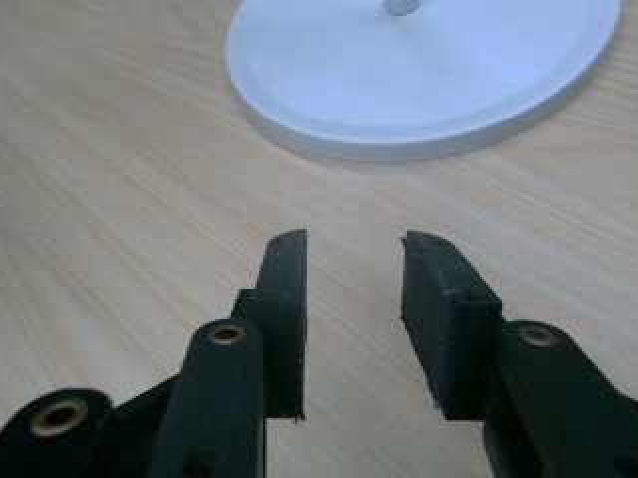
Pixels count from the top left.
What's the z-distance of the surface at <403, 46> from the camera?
The surface at <403, 46> sits about 22 centimetres away.
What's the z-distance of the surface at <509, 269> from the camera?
The surface at <509, 269> sits about 16 centimetres away.
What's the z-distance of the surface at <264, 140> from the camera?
The surface at <264, 140> sits about 23 centimetres away.
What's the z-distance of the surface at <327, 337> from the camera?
The surface at <327, 337> sits about 17 centimetres away.
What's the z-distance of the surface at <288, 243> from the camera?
The surface at <288, 243> sits about 10 centimetres away.
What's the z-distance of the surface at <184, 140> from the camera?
The surface at <184, 140> sits about 24 centimetres away.
